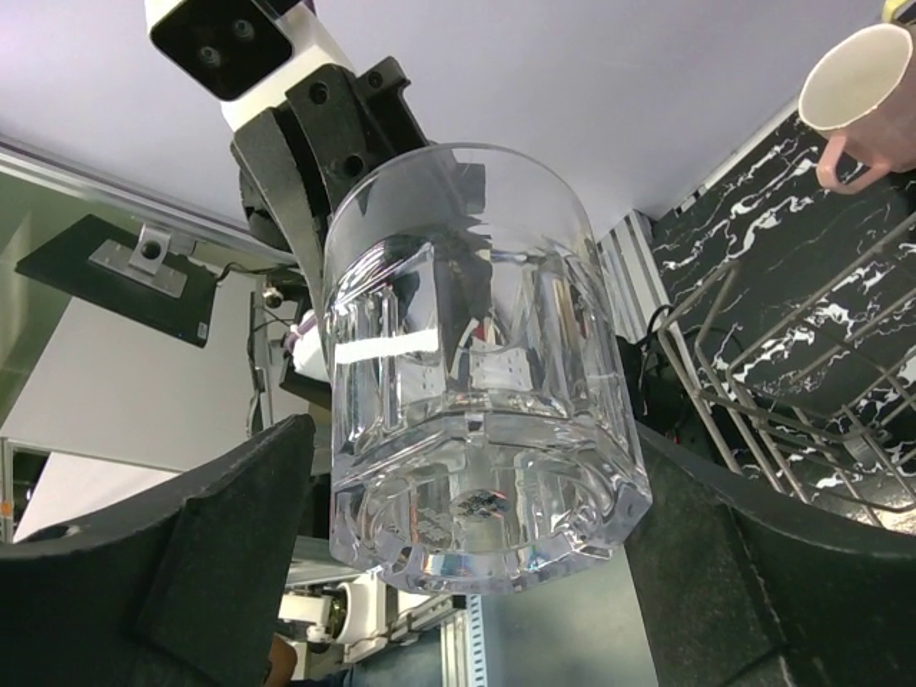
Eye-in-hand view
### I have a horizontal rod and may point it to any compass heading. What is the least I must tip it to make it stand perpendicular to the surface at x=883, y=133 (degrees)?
4 degrees

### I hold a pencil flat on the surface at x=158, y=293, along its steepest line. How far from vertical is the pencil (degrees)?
8 degrees

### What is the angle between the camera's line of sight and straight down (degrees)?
64 degrees

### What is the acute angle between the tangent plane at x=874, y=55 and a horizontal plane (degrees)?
39 degrees

